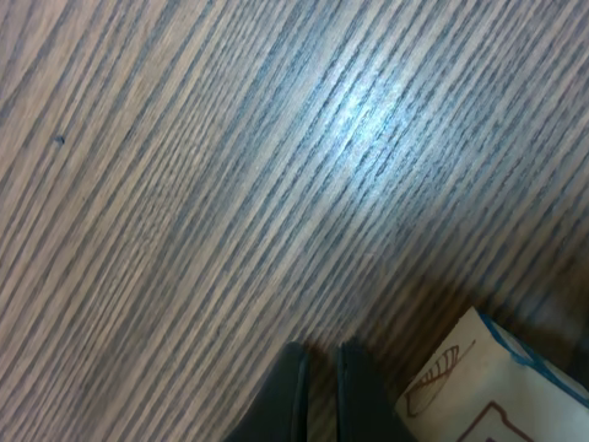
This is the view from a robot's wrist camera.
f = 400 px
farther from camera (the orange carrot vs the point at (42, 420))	not in view
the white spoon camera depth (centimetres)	no white spoon in this image
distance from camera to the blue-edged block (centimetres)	6.4
